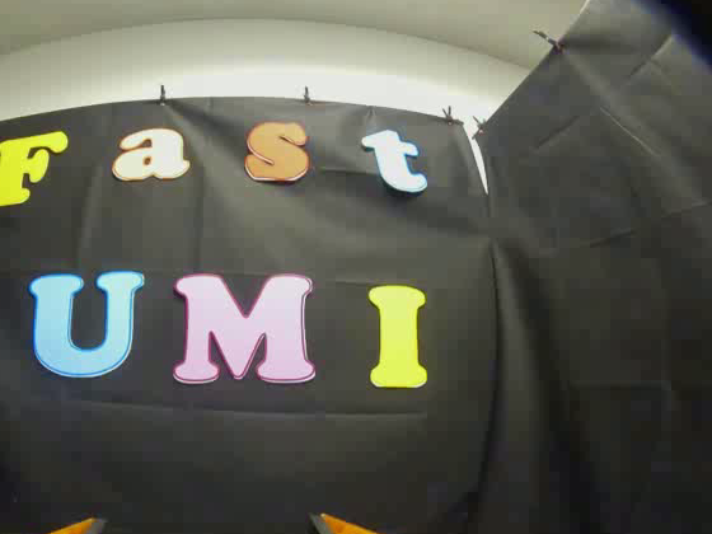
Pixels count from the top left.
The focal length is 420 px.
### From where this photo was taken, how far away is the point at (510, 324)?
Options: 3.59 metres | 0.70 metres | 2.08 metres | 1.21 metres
1.21 metres

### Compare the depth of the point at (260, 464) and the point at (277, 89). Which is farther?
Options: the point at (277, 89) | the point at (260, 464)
the point at (277, 89)

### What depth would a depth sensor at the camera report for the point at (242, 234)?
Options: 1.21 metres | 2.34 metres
1.21 metres

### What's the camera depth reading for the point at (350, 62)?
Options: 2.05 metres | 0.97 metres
2.05 metres

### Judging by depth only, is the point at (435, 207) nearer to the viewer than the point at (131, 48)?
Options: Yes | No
Yes

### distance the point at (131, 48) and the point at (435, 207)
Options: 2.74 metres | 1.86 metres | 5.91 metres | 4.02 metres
1.86 metres

